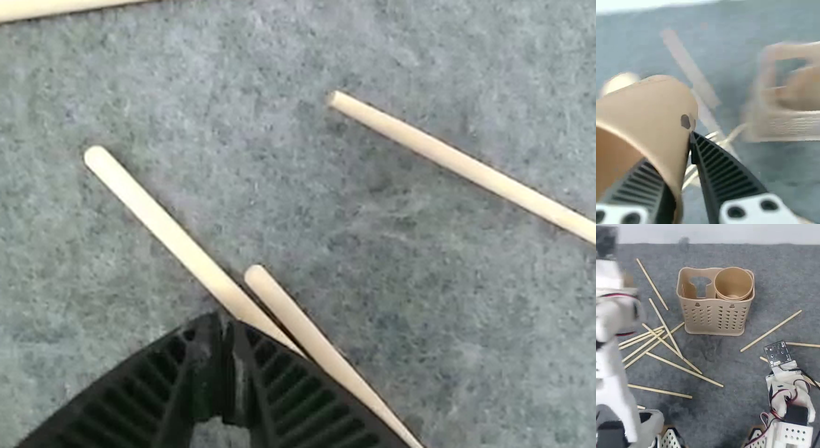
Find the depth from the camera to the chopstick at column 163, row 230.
Approx. 6.0 inches.
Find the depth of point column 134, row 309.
Approx. 5.9 inches.
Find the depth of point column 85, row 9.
Approx. 6.3 inches.
